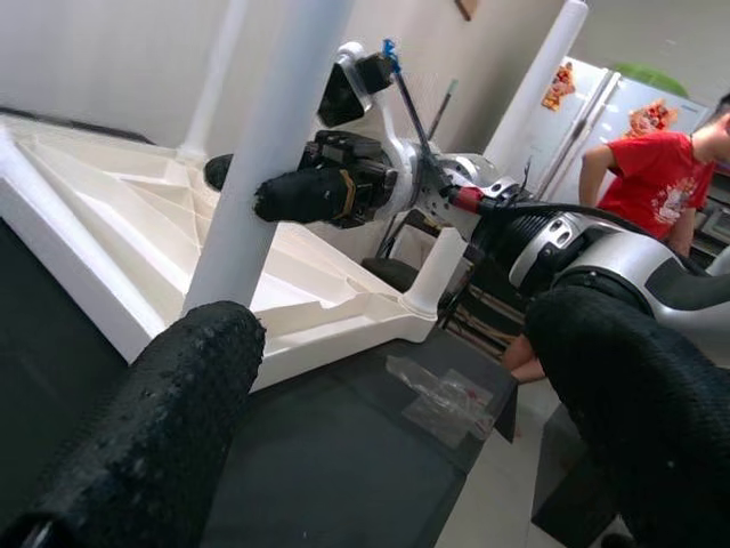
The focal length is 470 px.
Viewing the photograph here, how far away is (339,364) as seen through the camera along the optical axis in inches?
18.64

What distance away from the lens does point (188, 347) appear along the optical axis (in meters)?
0.074

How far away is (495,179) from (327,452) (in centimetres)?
24.7

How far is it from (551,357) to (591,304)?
0.014 meters

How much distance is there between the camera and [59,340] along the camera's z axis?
0.307 metres

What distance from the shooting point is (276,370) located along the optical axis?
37.2 cm

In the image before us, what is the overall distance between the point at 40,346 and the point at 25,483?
0.344 ft

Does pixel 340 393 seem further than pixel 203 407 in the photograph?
Yes

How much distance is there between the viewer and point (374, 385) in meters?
0.470

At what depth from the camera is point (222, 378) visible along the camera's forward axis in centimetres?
8.0

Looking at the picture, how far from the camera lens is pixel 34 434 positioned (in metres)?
0.242

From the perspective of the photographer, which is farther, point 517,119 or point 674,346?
point 517,119

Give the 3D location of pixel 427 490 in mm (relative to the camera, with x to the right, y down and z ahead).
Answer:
(44, 169, 360)

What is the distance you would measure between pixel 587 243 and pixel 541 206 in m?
0.041

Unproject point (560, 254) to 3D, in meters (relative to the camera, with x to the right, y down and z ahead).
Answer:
(0.121, -0.012, 0.295)

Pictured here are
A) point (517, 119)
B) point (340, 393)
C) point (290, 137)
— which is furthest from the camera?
point (517, 119)

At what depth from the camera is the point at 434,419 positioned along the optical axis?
1.504 ft

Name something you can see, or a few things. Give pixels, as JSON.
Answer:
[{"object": "red shirt", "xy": [639, 171]}]
